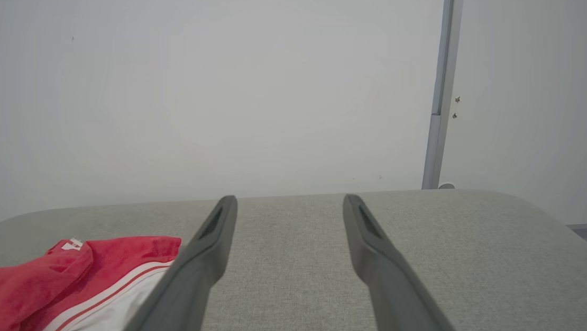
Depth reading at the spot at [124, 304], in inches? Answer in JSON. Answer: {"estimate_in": 9.8}
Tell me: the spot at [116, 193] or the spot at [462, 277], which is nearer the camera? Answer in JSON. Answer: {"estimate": "spot at [462, 277]"}
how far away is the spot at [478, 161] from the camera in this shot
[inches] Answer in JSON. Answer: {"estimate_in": 27.5}
